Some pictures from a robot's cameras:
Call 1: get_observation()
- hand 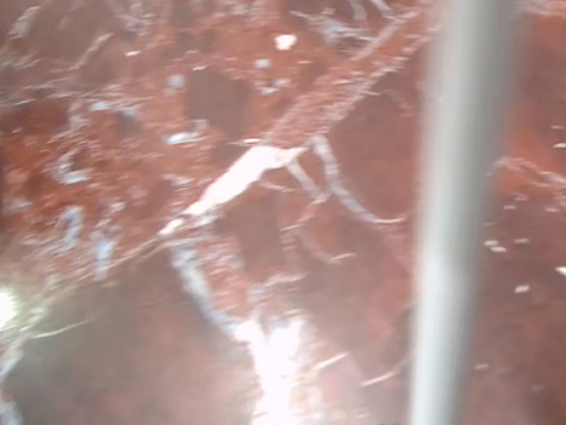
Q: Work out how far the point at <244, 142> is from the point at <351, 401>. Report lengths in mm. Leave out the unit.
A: 92
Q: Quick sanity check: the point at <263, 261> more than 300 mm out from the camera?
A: No
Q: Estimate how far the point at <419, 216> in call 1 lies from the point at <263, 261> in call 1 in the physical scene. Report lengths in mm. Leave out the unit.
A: 53
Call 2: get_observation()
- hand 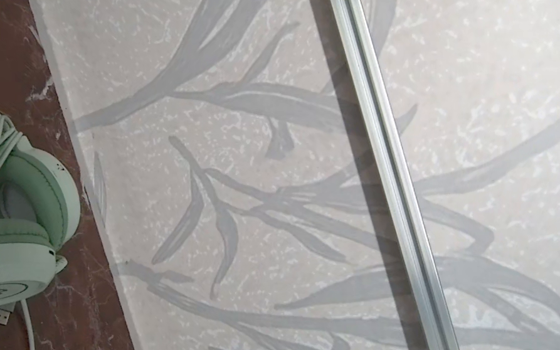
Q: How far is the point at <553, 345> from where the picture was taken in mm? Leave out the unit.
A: 507
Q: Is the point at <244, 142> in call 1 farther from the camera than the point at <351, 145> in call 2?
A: No
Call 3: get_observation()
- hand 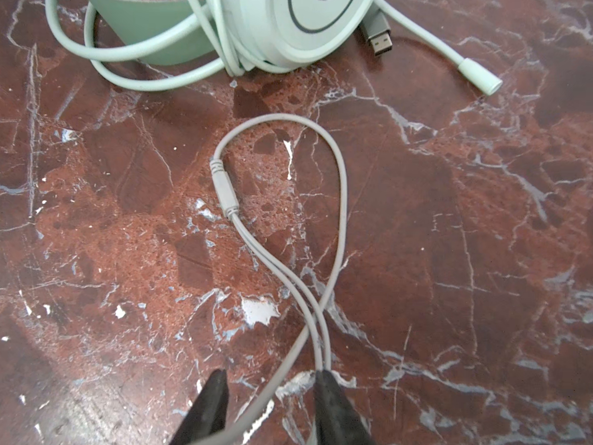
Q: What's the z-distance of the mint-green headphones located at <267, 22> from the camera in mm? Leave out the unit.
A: 144
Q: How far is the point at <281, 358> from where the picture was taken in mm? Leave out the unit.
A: 142
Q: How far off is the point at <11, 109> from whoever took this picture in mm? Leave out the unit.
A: 176
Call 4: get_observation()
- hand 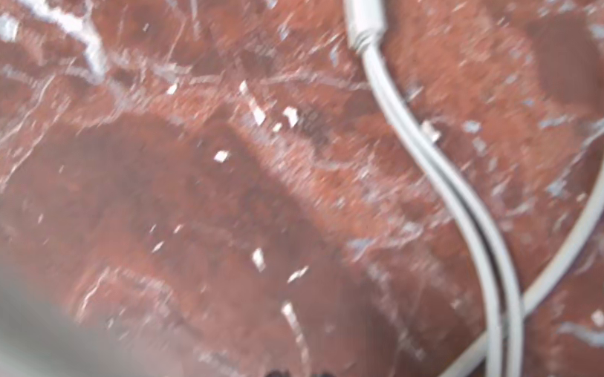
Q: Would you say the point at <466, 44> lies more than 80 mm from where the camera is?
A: Yes
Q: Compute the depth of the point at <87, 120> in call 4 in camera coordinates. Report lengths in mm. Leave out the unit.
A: 173
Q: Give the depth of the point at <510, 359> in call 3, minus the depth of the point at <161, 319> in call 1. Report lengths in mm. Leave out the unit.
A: -54
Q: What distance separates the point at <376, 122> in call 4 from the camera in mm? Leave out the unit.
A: 155
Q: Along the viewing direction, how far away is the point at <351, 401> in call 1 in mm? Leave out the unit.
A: 168
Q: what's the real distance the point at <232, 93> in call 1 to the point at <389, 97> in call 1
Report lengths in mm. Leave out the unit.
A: 63
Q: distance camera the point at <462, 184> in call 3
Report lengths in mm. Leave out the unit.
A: 181
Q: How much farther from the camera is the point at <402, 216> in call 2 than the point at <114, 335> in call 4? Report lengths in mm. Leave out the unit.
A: 330
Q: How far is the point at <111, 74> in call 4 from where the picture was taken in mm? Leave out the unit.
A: 176
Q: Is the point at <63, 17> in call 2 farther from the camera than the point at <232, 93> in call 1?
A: Yes
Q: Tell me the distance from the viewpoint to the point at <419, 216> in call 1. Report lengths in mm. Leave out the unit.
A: 172
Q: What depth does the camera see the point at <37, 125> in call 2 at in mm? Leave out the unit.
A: 486
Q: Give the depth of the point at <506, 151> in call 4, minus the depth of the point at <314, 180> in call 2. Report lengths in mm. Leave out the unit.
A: -385
